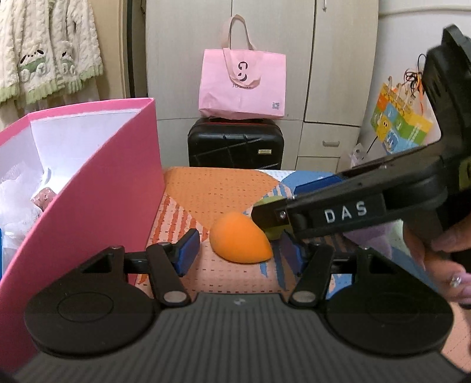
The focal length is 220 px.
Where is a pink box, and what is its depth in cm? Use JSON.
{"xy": [99, 149], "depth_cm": 10.2}
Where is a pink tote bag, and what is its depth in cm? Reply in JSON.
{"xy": [243, 84], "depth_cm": 74.9}
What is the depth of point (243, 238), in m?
0.16
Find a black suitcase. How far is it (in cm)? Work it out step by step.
Position in the image: (218, 143)
Edges: (187, 142), (283, 144)
Apparent size = √((283 - 187)² + (144 - 142)²) = 96 px
Actual size ≈ 35.0 cm
Depth = focal length × actual size / apparent size = 220 × 35.0 / 96 = 80.2 cm
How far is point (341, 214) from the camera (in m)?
0.09
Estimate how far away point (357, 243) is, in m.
0.19
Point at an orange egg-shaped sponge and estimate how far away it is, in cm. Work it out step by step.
Position in the image: (236, 238)
Edges: (217, 219), (258, 262)
Apparent size = √((258 - 217)² + (262 - 219)²) = 59 px
Actual size ≈ 4.7 cm
Depth = focal length × actual size / apparent size = 220 × 4.7 / 59 = 17.5 cm
